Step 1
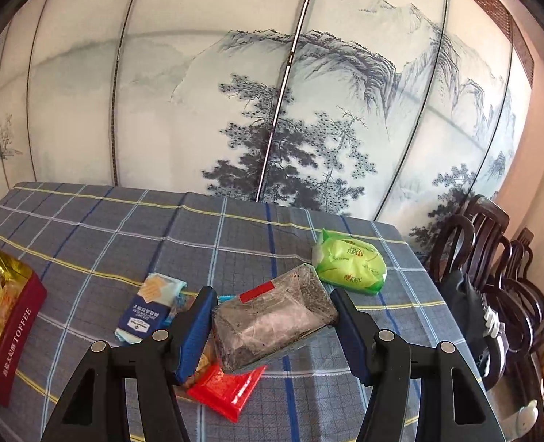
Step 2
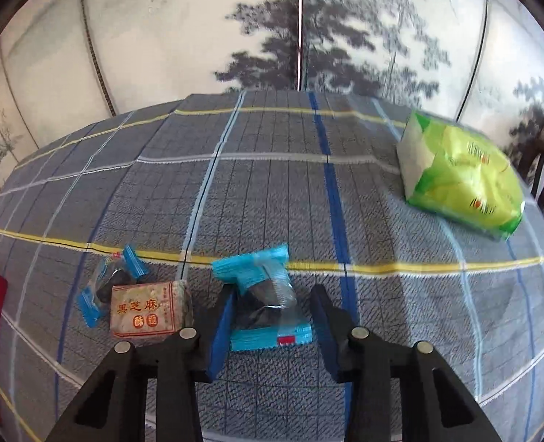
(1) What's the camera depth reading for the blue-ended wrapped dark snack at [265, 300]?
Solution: It's about 10.5 cm away.
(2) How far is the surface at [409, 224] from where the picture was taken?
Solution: It's about 15.2 cm away.
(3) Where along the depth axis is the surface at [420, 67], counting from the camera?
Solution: Roughly 35.4 cm from the viewpoint.
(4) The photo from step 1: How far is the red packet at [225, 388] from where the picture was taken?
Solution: The depth is 18.9 cm.
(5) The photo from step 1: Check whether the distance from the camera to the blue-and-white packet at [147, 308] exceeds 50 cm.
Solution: No
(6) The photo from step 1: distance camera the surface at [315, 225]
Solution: About 53.5 cm from the camera.
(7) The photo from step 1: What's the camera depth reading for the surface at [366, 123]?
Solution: Looks like 61.5 cm.
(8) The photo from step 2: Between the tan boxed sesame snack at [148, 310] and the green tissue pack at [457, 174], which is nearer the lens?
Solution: The tan boxed sesame snack is the nearer one.
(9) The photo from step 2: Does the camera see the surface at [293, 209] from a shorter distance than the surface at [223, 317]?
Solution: No
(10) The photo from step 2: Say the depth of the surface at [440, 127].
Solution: Approximately 13.8 cm.
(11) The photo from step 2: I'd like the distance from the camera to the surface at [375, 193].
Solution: It's roughly 17.1 cm from the lens.
